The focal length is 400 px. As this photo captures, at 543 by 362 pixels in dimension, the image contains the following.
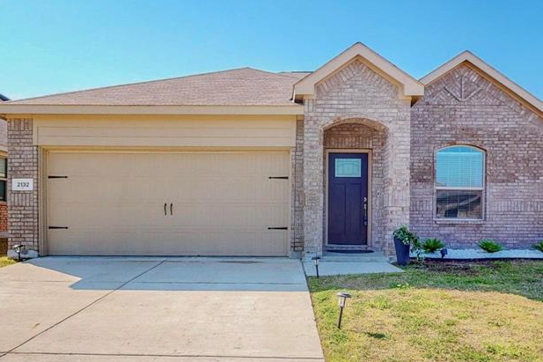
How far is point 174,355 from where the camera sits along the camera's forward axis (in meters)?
3.54

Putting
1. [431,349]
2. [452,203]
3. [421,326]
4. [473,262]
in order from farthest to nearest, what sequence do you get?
[452,203] → [473,262] → [421,326] → [431,349]

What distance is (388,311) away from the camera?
4633 millimetres

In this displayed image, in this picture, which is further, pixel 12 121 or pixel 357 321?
pixel 12 121

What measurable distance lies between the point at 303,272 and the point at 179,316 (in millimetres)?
2939

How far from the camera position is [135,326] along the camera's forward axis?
4.30m

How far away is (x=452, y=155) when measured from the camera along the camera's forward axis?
32.7 ft

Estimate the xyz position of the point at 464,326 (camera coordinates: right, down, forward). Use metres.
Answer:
(2.04, 1.54, 4.06)

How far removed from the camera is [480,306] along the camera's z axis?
484 centimetres

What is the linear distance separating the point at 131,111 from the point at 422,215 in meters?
7.23

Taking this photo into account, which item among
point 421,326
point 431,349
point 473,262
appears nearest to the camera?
point 431,349

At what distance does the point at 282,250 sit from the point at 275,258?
285 millimetres

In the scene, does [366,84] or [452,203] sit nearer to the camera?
[366,84]

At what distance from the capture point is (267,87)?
33.5 feet

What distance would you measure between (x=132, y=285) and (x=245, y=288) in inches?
69.1

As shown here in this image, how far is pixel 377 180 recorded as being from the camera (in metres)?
9.25

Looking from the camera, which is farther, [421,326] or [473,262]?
[473,262]

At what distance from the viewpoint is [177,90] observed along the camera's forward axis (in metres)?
10.1

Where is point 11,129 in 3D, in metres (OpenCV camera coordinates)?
(-5.66, -1.11, 9.09)

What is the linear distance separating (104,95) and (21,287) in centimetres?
502

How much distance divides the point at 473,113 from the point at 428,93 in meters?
1.25

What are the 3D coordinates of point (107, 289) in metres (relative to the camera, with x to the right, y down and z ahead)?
(-2.41, 1.61, 5.97)

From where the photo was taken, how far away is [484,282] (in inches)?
247
